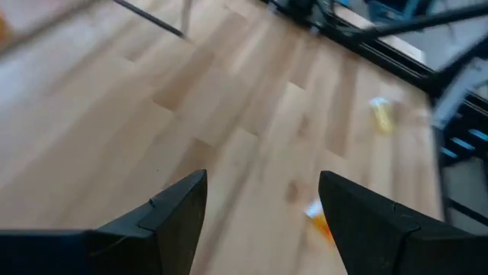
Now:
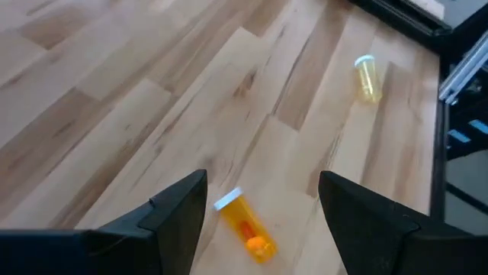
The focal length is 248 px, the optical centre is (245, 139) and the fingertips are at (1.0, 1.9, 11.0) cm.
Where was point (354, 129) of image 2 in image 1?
[379, 153]
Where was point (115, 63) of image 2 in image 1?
[216, 118]
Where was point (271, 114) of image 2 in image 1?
[323, 146]
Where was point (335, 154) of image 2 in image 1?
[371, 173]
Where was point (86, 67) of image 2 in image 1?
[199, 122]
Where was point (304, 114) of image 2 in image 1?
[344, 144]
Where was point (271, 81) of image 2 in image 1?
[318, 122]
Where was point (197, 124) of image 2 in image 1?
[279, 158]
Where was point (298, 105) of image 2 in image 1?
[339, 138]
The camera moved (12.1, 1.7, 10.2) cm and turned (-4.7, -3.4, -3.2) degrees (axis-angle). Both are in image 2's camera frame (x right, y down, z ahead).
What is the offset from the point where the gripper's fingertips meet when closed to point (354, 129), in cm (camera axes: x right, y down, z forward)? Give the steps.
In image 1: (379, 153)
Lens distortion: small
Corrected for the turn = (379, 153) rotated by (4.7, 3.4, 3.2) degrees = (398, 141)
Disparity in x = 398 - 354 = 44 px
Pixels from centre = 398 - 245 = 153 px
Depth = (focal length * move right - pixels from centre * move ahead) / disparity = (248 * 12.1 - 153 * 10.2) / 44 = (3000.8 - 1560.6) / 44 = 1440.2 / 44 = 32.7 cm
Right of the camera ≈ 14.5 cm
Down from the camera ≈ -1.4 cm
From the fingertips = (right, down, depth) - fingertips = (14.5, -1.4, 32.7) - (1.0, 1.9, 11.0) = (13.5, -3.3, 21.7) cm
Is that point where the fingertips would close? no
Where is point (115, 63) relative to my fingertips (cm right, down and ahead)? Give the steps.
In image 1: (216, 118)
Lens distortion: small
Corrected for the turn = (216, 118) rotated by (4.7, 3.4, 3.2) degrees = (232, 96)
Disparity in x = 232 - 115 = 117 px
Pixels from centre = 232 - 245 = -13 px
Depth = (focal length * move right - pixels from centre * move ahead) / disparity = (248 * 12.1 - (-13) * 10.2) / 117 = (3000.8 - (-132.6)) / 117 = 3133.4 / 117 = 26.8 cm
Right of the camera ≈ -14.2 cm
Down from the camera ≈ -8.3 cm
From the fingertips = (right, down, depth) - fingertips = (-14.2, -8.3, 26.8) - (1.0, 1.9, 11.0) = (-15.2, -10.2, 15.8) cm
Is that point where the fingertips would close? no
